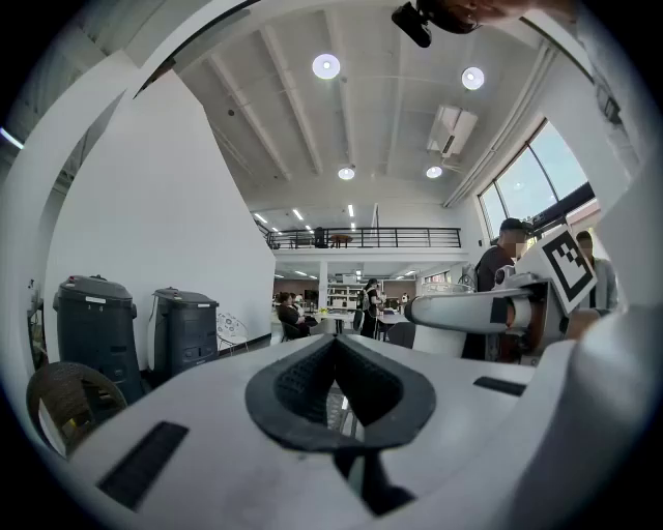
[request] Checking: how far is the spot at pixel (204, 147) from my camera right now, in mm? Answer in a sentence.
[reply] The distance between the lens and the spot at pixel (204, 147) is 1526 mm.
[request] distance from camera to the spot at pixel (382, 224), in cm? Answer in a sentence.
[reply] In camera coordinates, the spot at pixel (382, 224) has a depth of 592.1 cm.
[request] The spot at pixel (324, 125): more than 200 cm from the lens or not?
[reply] Yep.
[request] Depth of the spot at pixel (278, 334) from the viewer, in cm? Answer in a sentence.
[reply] From where the picture was taken, the spot at pixel (278, 334) is about 373.4 cm away.
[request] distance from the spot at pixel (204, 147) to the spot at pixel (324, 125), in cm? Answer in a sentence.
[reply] Measured point to point, the spot at pixel (204, 147) and the spot at pixel (324, 125) are 389.7 cm apart.
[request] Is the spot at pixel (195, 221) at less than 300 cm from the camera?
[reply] Yep.
